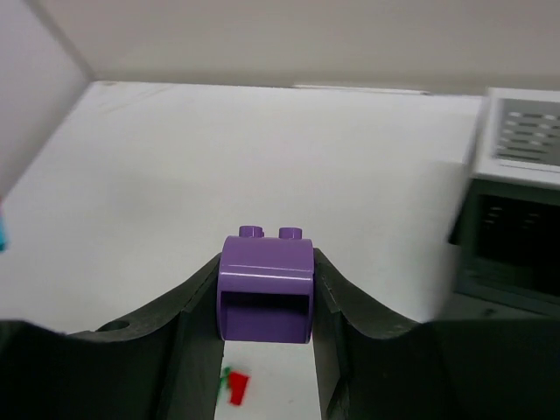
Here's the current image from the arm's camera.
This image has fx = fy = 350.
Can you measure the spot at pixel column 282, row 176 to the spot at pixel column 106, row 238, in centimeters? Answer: Measured in 3D, the distance from the spot at pixel column 282, row 176 to the spot at pixel column 106, row 238 is 29.8 cm.
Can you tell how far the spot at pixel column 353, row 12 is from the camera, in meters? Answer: The spot at pixel column 353, row 12 sits 0.484 m from the camera.
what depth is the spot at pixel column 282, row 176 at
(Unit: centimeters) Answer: Along the camera's viewing axis, the spot at pixel column 282, row 176 is 51.8 cm out.
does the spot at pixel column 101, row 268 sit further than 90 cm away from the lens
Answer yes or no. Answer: no
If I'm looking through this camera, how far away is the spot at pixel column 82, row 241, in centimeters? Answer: The distance from the camera to the spot at pixel column 82, row 241 is 55.9 cm.
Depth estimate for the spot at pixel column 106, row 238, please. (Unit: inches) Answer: Relative to the camera, the spot at pixel column 106, row 238 sits at a depth of 21.6 in.
